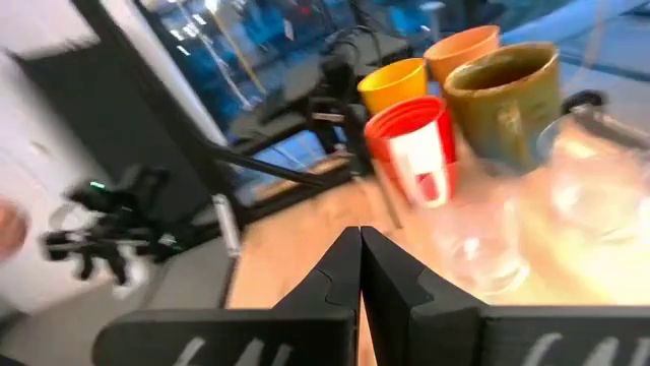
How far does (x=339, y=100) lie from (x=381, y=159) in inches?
10.23

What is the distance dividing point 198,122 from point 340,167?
325.3 centimetres

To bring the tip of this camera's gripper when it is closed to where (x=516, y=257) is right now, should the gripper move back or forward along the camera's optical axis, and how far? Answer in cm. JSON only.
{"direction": "forward", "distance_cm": 17.0}

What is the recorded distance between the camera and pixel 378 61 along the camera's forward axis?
1099 millimetres

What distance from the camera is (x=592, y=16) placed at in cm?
311.1

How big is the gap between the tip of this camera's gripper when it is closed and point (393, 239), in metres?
0.488

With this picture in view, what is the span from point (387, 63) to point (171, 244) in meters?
0.878

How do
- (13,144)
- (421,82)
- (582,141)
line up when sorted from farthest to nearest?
(13,144), (582,141), (421,82)

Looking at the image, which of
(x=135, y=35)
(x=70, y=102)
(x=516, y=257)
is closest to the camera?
(x=516, y=257)

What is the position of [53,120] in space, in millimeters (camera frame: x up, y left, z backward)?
(507, 2254, -2618)

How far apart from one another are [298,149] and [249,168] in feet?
1.552

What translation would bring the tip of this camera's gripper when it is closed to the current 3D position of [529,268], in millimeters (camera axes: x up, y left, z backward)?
(-51, -150, -157)

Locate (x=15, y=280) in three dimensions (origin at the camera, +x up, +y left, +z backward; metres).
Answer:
(-0.854, 2.801, -2.872)

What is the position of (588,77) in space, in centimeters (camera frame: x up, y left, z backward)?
(75.4, -182.8, -231.9)

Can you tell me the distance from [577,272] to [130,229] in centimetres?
82.4

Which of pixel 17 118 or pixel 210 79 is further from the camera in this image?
pixel 210 79

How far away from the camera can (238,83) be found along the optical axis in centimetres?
375.6

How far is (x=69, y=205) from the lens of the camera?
28.50 inches

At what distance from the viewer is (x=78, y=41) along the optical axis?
287.9 cm

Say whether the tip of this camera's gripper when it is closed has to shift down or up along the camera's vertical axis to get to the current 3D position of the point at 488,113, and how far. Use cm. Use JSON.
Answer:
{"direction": "up", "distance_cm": 8.4}

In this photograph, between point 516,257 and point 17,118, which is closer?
point 516,257

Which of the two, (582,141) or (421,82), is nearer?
(421,82)

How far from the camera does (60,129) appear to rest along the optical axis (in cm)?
265.8

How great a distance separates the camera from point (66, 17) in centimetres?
281.1

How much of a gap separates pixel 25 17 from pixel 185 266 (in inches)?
122.89

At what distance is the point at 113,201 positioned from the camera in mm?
742

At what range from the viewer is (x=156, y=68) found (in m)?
3.350
